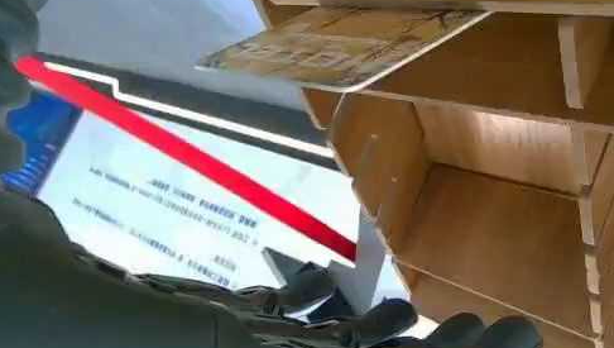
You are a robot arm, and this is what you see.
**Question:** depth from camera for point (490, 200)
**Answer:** approx. 9.0 in

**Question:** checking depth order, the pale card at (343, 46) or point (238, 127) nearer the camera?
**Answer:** the pale card at (343, 46)

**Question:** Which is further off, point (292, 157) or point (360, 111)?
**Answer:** point (292, 157)

